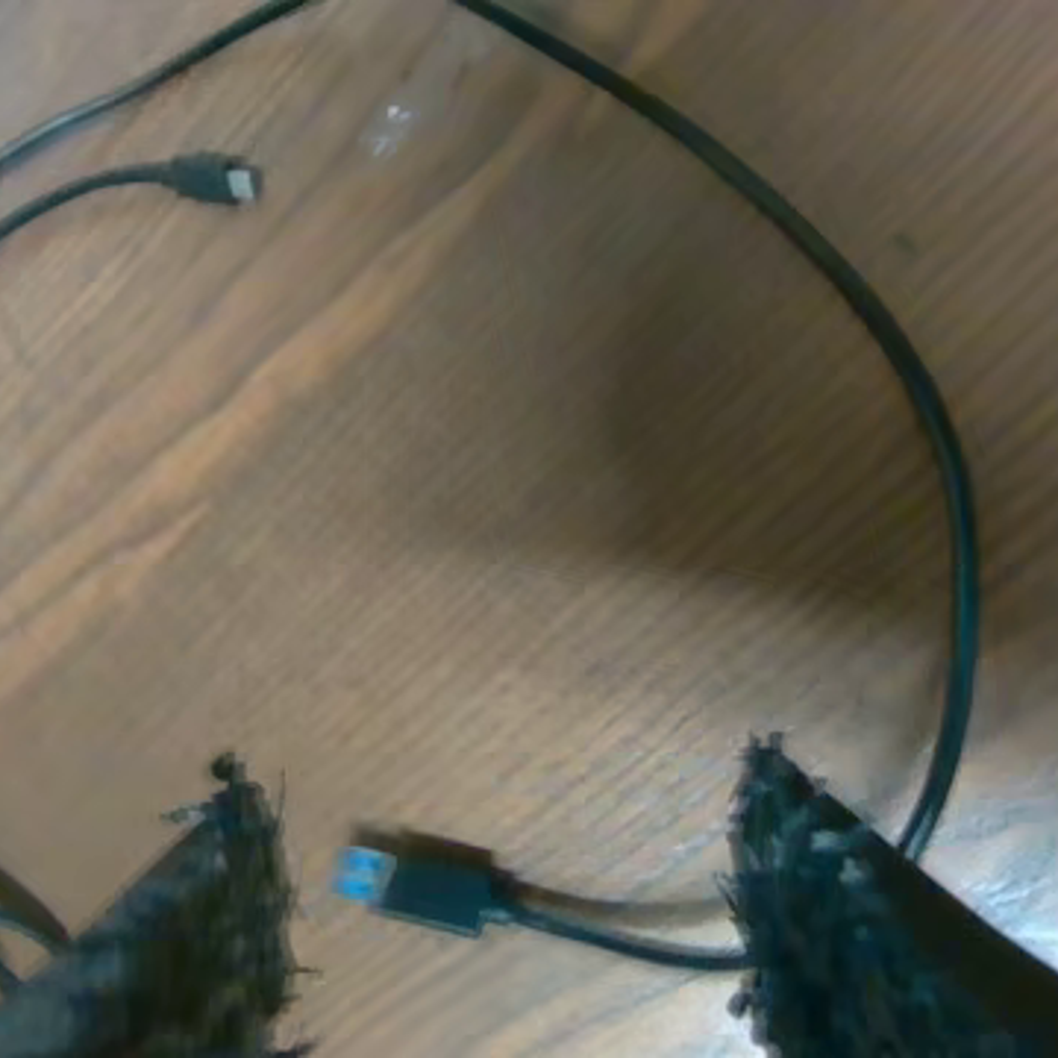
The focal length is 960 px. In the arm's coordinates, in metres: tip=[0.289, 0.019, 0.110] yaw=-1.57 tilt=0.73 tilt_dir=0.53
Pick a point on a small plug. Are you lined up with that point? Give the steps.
Small plug: at (213, 177)
Spot straight below the gripper: (714, 785)
Offset right in the image ≈ -0.137 m
Offset up in the image ≈ 0.166 m
Image right, in the arm's axes = (cos(yaw), sin(yaw)) = (cos(-1.57), sin(-1.57)) = (0.001, -1.000)
Image up, in the arm's axes = (-sin(yaw), cos(yaw)) = (1.000, 0.001)
Move = offset right × image right + offset up × image up = -0.137 × (0.001, -1.000) + 0.166 × (1.000, 0.001) = (0.166, 0.137) m
Target = tip + move = (0.289, 0.019) + (0.166, 0.137) = (0.455, 0.156) m
Length of the move = √(0.166² + 0.137²) = 0.215 m
Lined up (within 0.02 m)? 0.215 ≥ 0.02, so no
